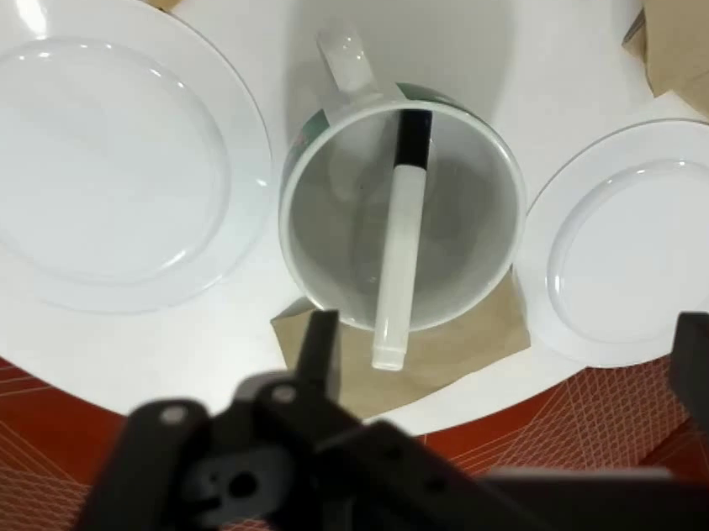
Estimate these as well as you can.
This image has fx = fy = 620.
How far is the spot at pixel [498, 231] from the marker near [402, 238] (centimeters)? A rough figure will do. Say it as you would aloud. Five centimetres.
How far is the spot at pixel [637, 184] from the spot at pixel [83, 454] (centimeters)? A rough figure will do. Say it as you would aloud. Seventy-two centimetres.
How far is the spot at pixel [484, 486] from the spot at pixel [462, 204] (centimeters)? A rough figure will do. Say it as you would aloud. Twenty-eight centimetres.
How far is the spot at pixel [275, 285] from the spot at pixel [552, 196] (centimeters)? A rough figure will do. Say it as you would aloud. Nineteen centimetres.
